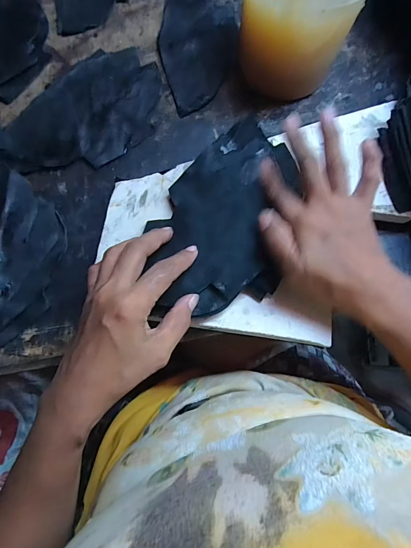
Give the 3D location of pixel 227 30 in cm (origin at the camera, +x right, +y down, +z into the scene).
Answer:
(2.6, -29.8, 40.0)

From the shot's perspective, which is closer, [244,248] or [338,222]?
[338,222]

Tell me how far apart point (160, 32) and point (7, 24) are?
18.4cm

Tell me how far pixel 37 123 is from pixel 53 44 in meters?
0.119

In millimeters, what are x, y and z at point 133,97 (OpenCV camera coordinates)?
(-83, -202, 371)

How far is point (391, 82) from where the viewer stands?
393 millimetres

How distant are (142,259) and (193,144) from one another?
179 mm

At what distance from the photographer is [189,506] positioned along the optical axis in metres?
0.167

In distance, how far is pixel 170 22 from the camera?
406 millimetres

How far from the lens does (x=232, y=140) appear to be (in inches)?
12.67

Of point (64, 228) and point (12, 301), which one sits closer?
point (12, 301)

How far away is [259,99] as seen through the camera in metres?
0.383

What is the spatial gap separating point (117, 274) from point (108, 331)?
0.141 ft

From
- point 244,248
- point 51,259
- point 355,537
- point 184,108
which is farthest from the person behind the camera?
point 184,108

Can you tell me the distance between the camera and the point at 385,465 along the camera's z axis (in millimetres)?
160

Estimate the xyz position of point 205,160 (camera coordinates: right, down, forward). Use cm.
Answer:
(0.0, -10.6, 30.6)

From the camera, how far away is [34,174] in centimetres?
33.9

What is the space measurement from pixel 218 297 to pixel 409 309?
146 millimetres

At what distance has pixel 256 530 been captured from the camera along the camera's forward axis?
0.148 meters

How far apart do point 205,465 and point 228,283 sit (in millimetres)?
136

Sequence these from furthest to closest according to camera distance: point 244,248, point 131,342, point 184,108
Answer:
point 184,108 > point 244,248 > point 131,342

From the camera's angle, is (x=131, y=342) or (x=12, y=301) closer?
(x=131, y=342)

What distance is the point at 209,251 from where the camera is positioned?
0.930 feet
